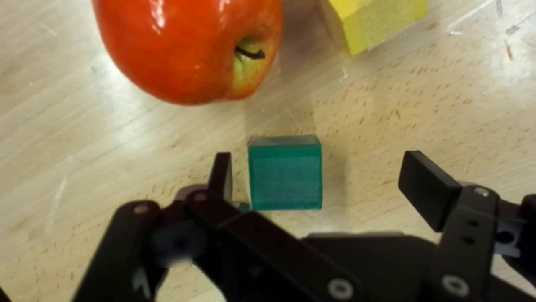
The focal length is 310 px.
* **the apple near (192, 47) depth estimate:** 11 centimeters
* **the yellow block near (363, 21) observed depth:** 14 centimeters
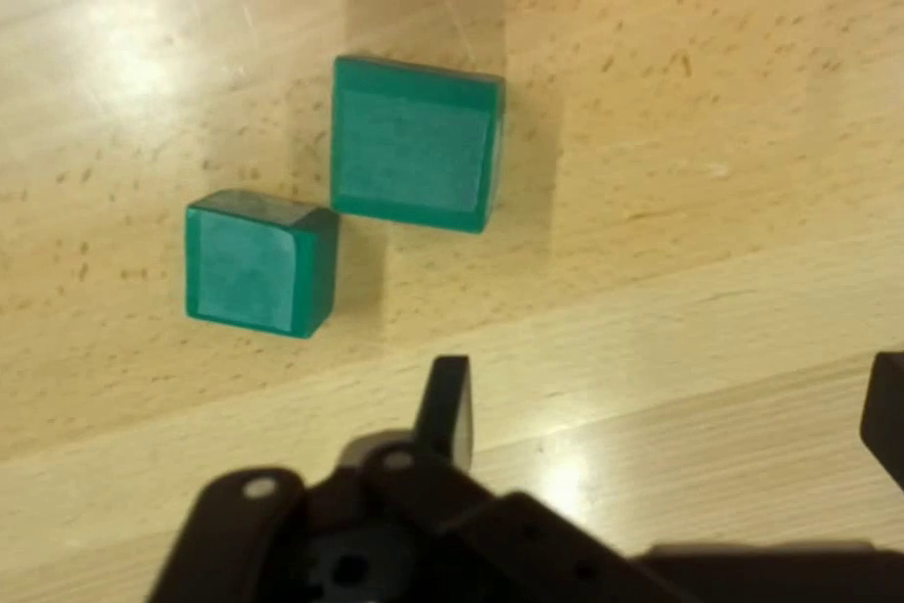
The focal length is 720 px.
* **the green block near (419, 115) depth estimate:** 17 centimeters
